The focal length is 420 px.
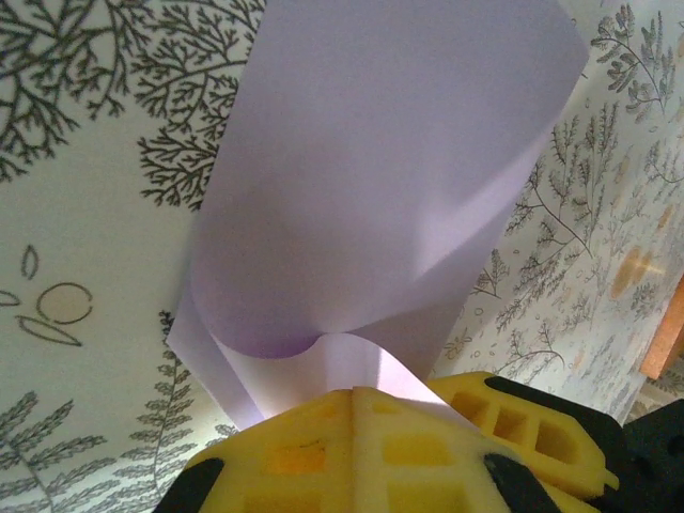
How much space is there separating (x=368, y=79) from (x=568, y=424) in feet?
0.346

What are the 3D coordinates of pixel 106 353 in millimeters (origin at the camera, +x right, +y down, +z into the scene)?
(-42, 17, 72)

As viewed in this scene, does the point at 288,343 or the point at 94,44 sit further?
the point at 288,343

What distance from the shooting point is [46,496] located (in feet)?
0.245

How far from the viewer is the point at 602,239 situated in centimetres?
22.3

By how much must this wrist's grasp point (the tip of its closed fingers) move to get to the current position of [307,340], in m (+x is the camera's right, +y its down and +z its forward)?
(-0.011, -0.014, 0.010)

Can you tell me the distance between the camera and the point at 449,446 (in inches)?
2.66

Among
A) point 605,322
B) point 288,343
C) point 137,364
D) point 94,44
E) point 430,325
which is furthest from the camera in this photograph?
point 605,322

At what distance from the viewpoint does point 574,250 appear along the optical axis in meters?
0.201

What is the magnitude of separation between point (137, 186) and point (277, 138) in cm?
2.6

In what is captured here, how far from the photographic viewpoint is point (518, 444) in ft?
0.368

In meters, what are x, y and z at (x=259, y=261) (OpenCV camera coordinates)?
(-0.018, 0.001, 0.086)

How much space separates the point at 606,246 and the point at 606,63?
11.5cm

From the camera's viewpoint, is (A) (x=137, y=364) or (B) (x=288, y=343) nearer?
(A) (x=137, y=364)

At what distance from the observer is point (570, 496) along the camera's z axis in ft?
0.312

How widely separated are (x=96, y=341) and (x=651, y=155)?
0.878 feet

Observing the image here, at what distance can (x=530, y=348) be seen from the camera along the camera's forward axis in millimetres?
212

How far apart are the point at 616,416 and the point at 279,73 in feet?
1.931

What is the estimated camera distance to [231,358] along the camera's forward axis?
3.53 inches

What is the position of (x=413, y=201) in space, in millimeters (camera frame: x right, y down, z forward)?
(18, -15, 109)

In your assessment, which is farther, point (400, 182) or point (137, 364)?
point (400, 182)

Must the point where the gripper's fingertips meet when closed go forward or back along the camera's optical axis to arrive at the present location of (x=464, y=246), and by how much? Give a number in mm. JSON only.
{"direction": "forward", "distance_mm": 40}

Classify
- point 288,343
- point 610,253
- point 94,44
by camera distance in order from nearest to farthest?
point 94,44 < point 288,343 < point 610,253

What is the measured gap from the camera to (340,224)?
0.315 feet

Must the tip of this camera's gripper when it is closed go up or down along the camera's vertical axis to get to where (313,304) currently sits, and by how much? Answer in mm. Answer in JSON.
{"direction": "up", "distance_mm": 23}

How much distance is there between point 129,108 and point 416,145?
0.212 feet

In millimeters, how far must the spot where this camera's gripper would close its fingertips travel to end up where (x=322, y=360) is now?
17
